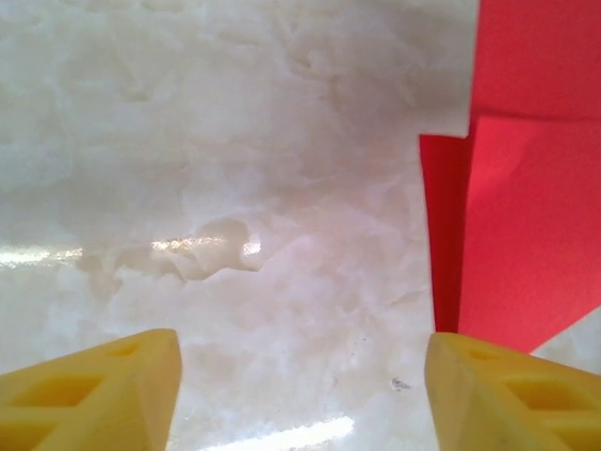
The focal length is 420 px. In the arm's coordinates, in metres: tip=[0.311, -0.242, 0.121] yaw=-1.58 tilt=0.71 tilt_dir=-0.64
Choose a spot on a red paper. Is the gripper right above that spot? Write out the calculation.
Red paper: at (540, 237)
Where the gripper would land: (195, 294)
Offset right in the image ~ 0.076 m
Offset up in the image ~ 0.027 m
Image right, in the arm's axes = (cos(yaw), sin(yaw)) = (cos(-1.58), sin(-1.58)) = (-0.009, -1.000)
Image up, in the arm's axes = (-sin(yaw), cos(yaw)) = (1.000, -0.009)
Move = offset right * image right + offset up * image up = 0.076 * (-0.009, -1.000) + 0.027 * (1.000, -0.009) = (0.026, -0.076) m
New position = tip + move = (0.311, -0.242) + (0.026, -0.076) = (0.337, -0.318) m
Distance to move = sqrt(0.026**2 + (-0.076)**2) = 0.080 m
Lined up (within 0.02 m)? 0.080 >= 0.02, so no
